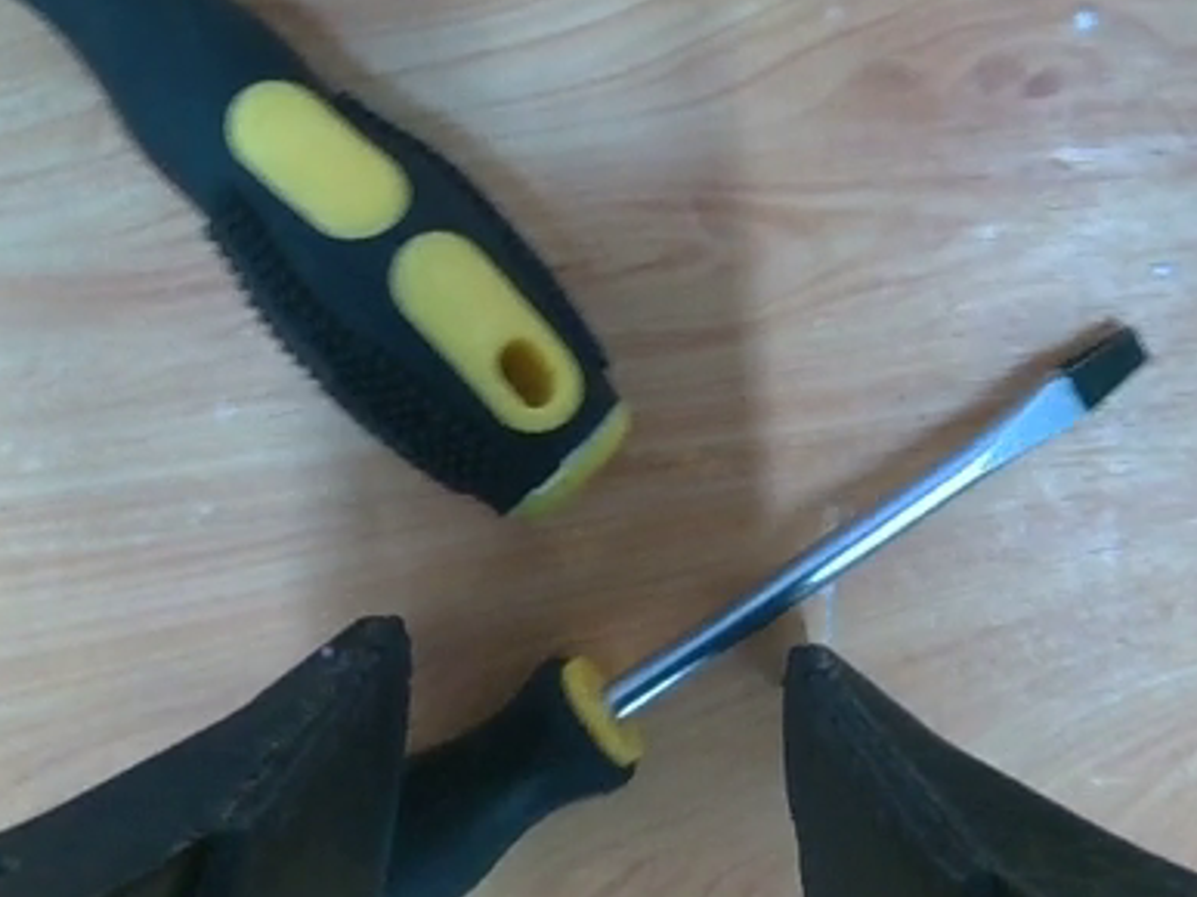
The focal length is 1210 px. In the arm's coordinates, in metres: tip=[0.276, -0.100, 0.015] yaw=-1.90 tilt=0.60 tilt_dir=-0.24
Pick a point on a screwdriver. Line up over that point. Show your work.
Screwdriver: at (375, 261)
Spot straight below the gripper: (591, 656)
Error right in the picture ≈ -0.019 m
Error up in the picture ≈ 0.050 m
Picture right, in the arm's axes = (cos(yaw), sin(yaw)) = (cos(-1.90), sin(-1.90)) = (-0.323, -0.946)
Picture up, in the arm's axes = (-sin(yaw), cos(yaw)) = (0.946, -0.323)
Move = error right × picture right + error up × picture up = -0.019 × (-0.323, -0.946) + 0.050 × (0.946, -0.323) = (0.053, 0.002) m
Goal = tip + move = (0.276, -0.100) + (0.053, 0.002) = (0.329, -0.098) m
Length of the move = √(0.053² + 0.002²) = 0.053 m
Lined up before the move (within 0.02 m)? 0.053 ≥ 0.02, so no
